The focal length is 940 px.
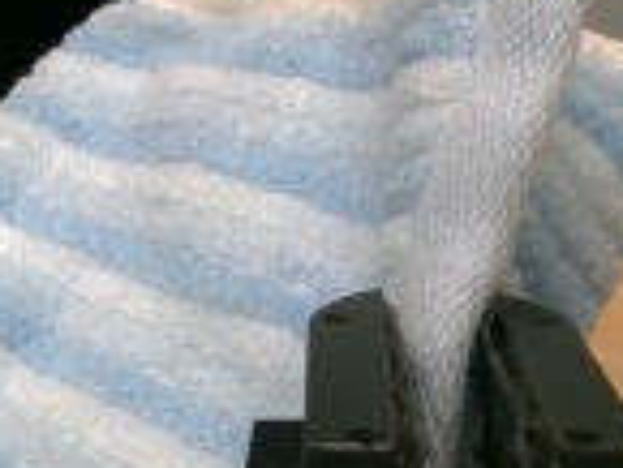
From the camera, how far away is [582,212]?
0.13 meters

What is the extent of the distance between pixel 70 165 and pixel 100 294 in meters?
0.03

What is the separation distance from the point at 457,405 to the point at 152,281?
0.06 meters

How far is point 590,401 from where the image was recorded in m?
0.08

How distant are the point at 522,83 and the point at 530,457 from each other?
0.154 feet

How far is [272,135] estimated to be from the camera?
6.09 inches

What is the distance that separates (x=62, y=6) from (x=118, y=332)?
1178mm

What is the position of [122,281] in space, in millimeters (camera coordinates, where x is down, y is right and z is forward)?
(8, -29, 147)

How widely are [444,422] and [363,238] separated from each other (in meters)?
0.04

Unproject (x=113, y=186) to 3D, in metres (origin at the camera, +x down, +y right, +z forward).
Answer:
(-0.008, -0.033, 0.162)

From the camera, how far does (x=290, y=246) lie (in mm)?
137

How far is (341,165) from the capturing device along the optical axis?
142 mm

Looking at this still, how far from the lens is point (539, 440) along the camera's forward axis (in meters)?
0.08

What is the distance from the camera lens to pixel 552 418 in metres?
0.08

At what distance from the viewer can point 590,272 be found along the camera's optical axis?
0.427 ft

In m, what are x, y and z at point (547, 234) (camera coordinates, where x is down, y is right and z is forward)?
(0.000, 0.032, 0.126)

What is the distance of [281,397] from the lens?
0.12 meters

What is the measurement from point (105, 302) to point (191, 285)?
0.01m
